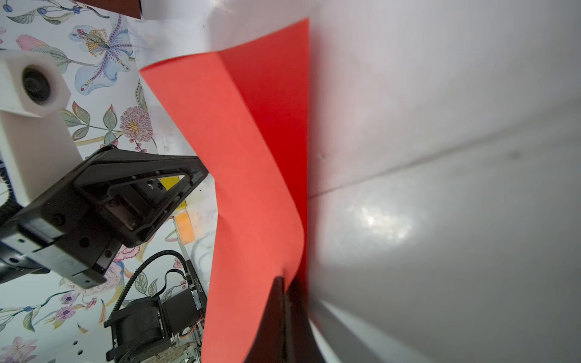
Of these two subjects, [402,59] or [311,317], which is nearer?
[402,59]

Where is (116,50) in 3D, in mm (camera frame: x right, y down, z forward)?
(-416, -283, 507)

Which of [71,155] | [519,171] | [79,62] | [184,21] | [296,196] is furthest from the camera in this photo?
[79,62]

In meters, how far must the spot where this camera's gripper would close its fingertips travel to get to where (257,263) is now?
0.02

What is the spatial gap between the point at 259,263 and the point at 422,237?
87 mm

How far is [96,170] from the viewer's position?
14.4 centimetres

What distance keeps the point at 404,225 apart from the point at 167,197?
0.590 ft

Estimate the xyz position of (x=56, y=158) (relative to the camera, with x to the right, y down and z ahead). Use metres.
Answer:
(-0.165, -0.008, 0.147)

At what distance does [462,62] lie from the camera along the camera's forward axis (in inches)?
1.27

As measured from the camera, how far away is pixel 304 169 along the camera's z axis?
0.07 meters

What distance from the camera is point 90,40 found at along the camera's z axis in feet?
1.56

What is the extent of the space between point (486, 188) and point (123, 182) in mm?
185

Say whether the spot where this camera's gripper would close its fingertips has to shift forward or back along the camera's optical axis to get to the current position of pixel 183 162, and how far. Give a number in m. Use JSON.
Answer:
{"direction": "forward", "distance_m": 0.064}

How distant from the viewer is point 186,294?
0.42 m

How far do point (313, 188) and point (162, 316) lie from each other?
458 millimetres

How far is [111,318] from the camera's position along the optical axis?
0.35 metres

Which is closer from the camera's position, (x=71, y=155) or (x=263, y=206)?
(x=263, y=206)

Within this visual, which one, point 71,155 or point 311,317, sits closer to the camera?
point 311,317

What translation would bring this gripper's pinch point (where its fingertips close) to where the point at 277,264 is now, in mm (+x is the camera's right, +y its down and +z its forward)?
(-2, -9, 1)

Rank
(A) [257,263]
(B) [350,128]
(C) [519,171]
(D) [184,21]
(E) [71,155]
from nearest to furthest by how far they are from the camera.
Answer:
(C) [519,171]
(B) [350,128]
(A) [257,263]
(D) [184,21]
(E) [71,155]

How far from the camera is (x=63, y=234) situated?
4.83 inches

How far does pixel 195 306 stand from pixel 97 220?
33.7 cm

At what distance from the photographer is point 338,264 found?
0.222 feet

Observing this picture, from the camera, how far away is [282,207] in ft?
0.26

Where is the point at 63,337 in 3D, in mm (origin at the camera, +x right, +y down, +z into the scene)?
(-608, 432, 561)

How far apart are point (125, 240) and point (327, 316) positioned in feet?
0.55

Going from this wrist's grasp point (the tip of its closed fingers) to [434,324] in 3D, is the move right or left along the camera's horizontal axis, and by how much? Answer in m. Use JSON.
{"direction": "right", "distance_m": 0.036}
